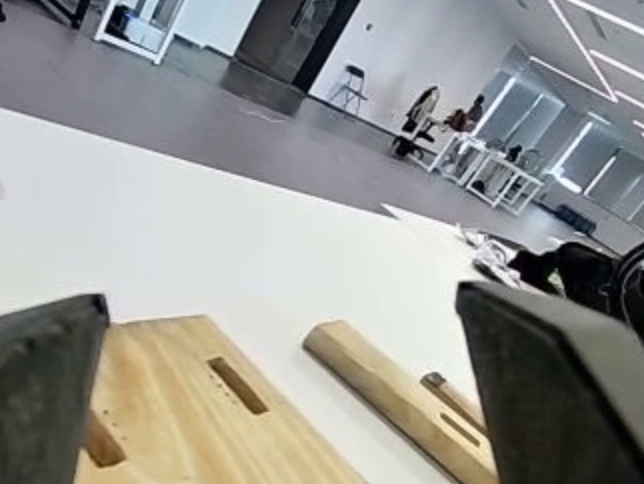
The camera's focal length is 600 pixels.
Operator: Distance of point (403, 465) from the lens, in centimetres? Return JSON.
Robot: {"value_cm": 39.5}
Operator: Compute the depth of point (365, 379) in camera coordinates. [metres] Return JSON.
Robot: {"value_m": 0.431}
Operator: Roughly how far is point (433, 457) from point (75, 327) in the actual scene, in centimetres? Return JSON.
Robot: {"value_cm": 37.6}
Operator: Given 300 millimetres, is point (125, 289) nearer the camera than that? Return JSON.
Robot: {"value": false}
